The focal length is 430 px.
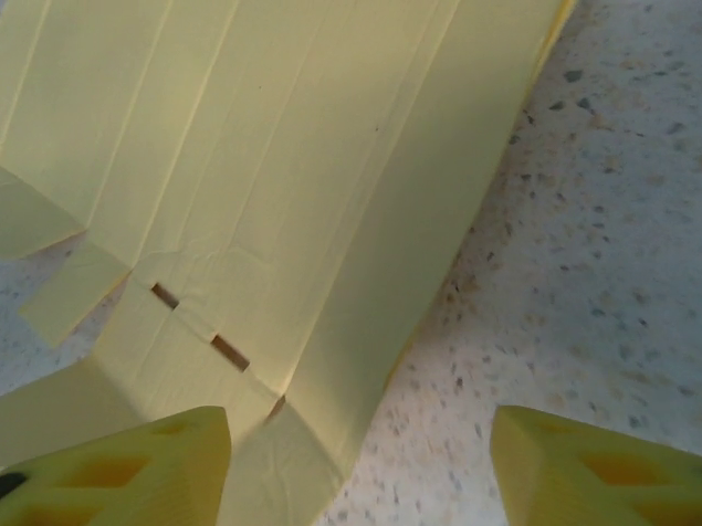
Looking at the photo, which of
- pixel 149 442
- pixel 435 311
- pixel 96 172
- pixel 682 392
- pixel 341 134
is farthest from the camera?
pixel 96 172

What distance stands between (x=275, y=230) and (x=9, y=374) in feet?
0.617

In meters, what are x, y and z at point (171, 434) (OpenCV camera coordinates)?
(-0.032, 0.031, 0.077)

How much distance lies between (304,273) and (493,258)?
6.5cm

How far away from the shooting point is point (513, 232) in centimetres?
12.4

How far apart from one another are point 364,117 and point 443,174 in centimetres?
3.6

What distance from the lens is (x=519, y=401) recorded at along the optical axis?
119 mm

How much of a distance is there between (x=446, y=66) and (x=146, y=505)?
0.137m

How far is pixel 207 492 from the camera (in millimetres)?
82

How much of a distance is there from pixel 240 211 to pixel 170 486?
117 mm

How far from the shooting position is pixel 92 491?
0.197ft

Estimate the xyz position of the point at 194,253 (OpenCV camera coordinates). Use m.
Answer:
(-0.065, -0.004, 0.179)

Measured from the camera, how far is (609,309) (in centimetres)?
11.1

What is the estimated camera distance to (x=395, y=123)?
14.4 centimetres

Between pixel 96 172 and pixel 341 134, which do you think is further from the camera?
pixel 96 172

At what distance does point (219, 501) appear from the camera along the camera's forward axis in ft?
0.292

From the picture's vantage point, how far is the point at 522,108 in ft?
0.411

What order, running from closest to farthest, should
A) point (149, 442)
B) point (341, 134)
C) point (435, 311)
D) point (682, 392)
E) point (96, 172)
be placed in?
1. point (149, 442)
2. point (682, 392)
3. point (435, 311)
4. point (341, 134)
5. point (96, 172)

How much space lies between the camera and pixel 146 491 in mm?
61

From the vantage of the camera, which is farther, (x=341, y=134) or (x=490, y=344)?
(x=341, y=134)

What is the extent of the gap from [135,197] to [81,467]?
155mm

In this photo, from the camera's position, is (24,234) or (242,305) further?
(24,234)

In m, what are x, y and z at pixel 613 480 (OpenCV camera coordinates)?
(0.044, 0.037, 0.071)
